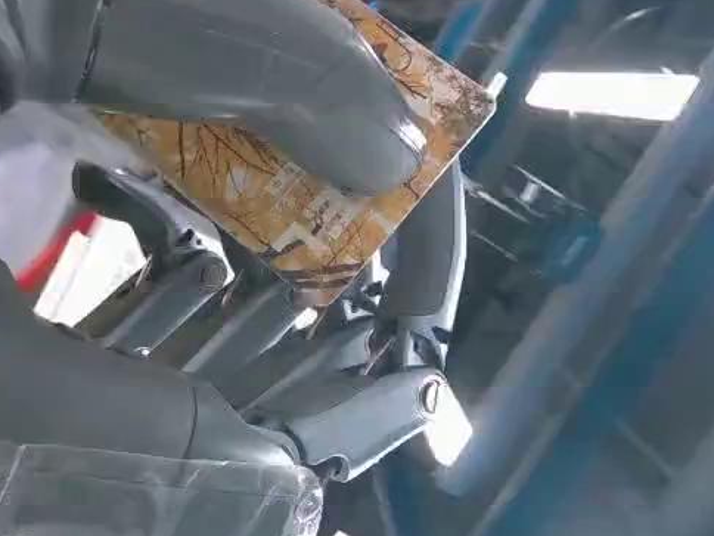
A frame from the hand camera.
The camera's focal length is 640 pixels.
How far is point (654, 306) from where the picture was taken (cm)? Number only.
222.5

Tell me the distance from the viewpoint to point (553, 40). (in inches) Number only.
151.3

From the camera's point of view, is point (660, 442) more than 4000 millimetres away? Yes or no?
No

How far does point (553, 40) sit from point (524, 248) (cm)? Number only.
214.5

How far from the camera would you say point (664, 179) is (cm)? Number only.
234.4

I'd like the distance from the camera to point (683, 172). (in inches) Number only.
92.5

